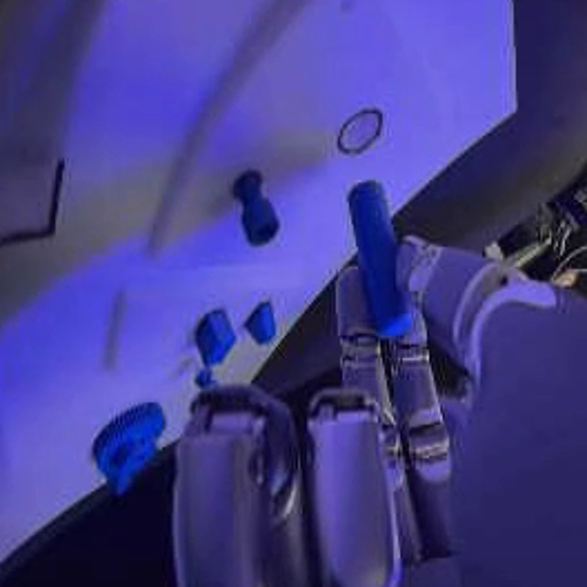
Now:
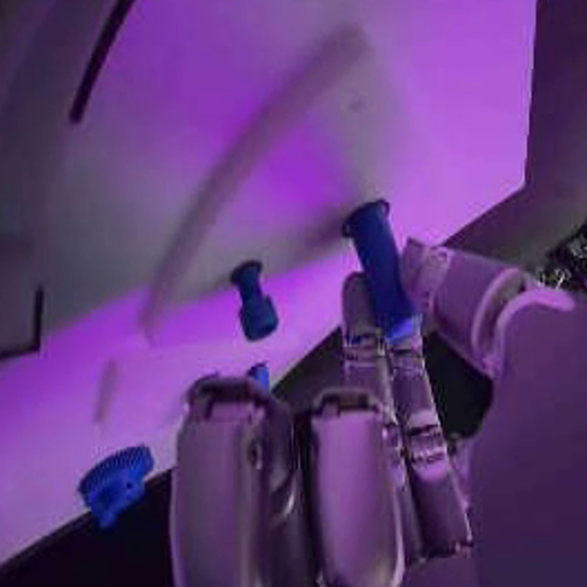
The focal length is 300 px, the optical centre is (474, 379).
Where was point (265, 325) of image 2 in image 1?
[266, 226]
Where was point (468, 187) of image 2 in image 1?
[460, 109]
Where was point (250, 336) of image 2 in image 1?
[252, 241]
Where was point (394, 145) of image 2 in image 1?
[384, 57]
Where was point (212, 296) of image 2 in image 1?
[216, 213]
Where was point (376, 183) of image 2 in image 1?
[369, 96]
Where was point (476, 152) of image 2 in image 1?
[465, 69]
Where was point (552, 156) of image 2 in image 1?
[543, 80]
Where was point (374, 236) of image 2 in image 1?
moved
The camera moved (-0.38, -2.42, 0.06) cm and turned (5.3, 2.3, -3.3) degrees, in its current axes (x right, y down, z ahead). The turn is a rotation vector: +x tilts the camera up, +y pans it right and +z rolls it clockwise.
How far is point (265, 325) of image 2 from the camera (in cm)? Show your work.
Match in image 1: (266, 226)
Lens distortion: too large to triangulate
Depth by eye: about 8.5 cm
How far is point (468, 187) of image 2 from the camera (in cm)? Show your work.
Match in image 1: (460, 109)
Lens distortion: too large to triangulate
Depth by eye: about 15.4 cm
